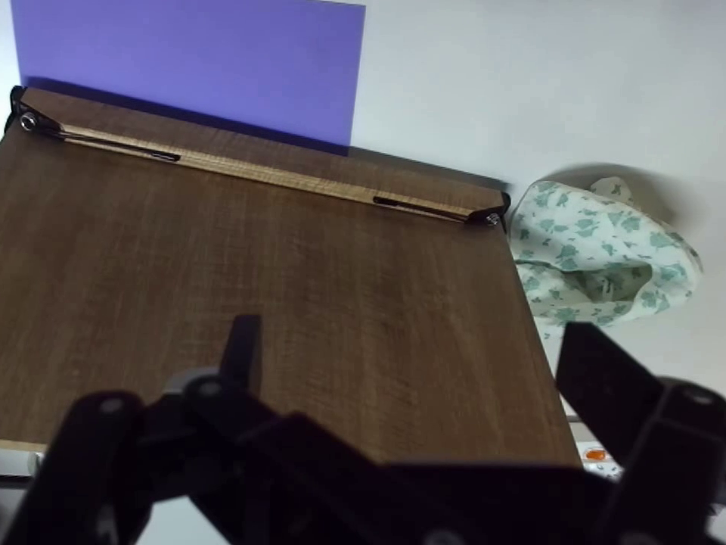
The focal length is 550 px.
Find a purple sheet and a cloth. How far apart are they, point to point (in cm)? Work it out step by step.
Purple sheet: pixel (193, 60), depth ~ 43.3 cm
Cloth: pixel (578, 227), depth ~ 49.0 cm
Difference across the image ~ 35.2 cm
Depth difference = 49.0 - 43.3 = 5.7 cm
Straight-line distance = sqrt(difference across the image**2 + depth difference**2) = sqrt(35.2**2 + 5.7**2) = 35.7 cm
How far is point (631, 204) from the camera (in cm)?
52.4
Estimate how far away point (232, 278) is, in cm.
36.7
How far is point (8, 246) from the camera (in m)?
0.337
